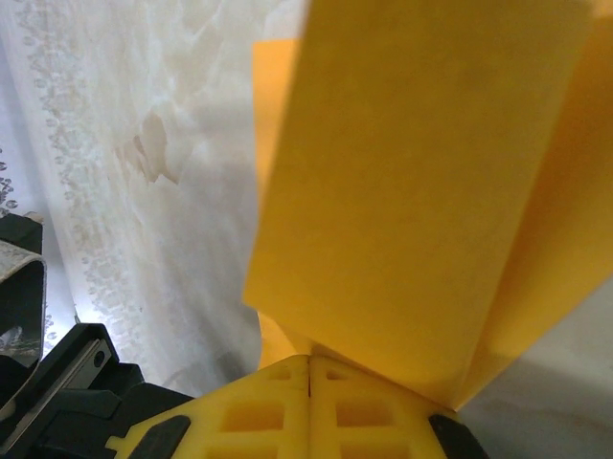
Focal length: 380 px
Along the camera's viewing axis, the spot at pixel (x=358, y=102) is 6 centimeters out.
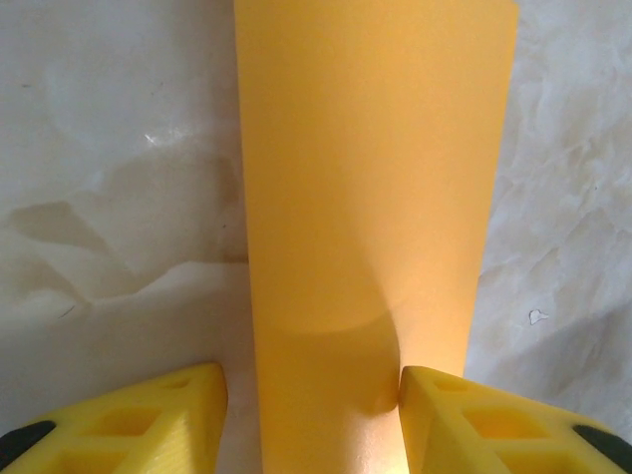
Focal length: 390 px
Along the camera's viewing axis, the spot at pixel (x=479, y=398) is 7 centimeters out.
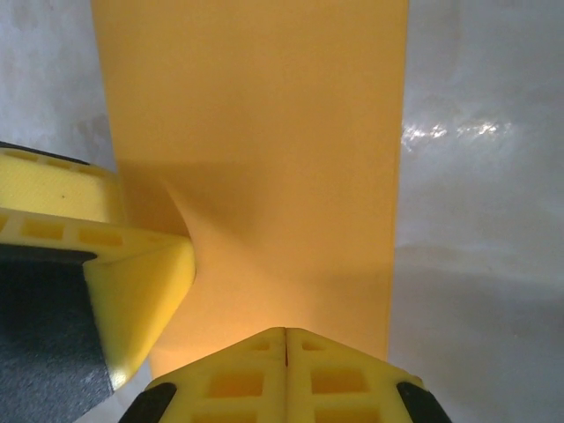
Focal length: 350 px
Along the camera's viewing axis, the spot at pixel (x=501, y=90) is 6 centimeters out.
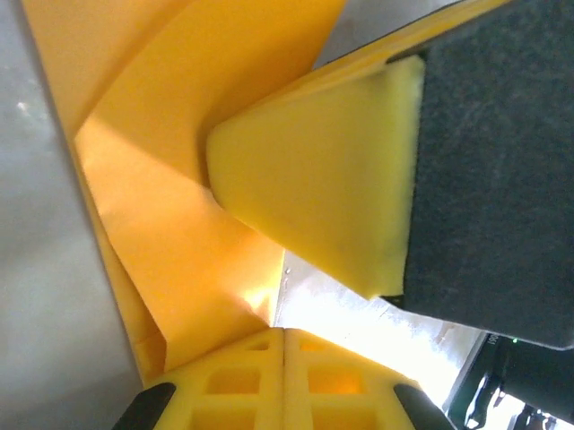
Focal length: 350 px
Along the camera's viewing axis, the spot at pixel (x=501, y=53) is 4 centimeters out.
